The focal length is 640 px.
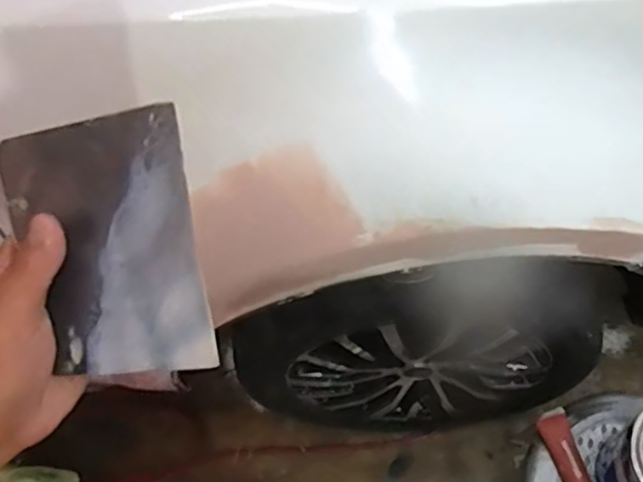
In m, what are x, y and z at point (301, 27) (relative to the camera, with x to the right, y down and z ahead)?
(-0.016, -0.199, 0.638)

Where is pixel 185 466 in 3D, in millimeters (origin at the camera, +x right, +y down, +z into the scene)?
(-318, 534, 1503)

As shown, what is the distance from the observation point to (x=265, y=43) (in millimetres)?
643

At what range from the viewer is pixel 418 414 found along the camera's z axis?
4.411ft

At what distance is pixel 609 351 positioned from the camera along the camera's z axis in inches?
56.71

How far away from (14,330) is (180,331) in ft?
0.268

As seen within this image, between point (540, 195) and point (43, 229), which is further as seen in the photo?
point (540, 195)

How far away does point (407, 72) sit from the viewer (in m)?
0.691

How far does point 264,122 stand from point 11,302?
0.402 m

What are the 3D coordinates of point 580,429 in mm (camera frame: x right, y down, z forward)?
(423, 308, 985)

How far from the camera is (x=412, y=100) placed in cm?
71.2

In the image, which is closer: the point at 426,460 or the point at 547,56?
the point at 547,56

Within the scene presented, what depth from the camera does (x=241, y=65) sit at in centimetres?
65.3

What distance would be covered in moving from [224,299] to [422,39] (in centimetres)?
37.8

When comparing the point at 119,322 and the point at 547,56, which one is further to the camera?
the point at 547,56

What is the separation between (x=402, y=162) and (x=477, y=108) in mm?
104

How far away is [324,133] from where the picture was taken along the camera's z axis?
0.723 m

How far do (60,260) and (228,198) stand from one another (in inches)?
13.59

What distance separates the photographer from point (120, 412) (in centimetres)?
150.2

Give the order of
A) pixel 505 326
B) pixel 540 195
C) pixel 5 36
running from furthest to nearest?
1. pixel 505 326
2. pixel 540 195
3. pixel 5 36

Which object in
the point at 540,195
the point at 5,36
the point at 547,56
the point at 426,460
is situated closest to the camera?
the point at 5,36

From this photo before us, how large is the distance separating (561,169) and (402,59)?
0.252 meters

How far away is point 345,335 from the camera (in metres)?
1.016
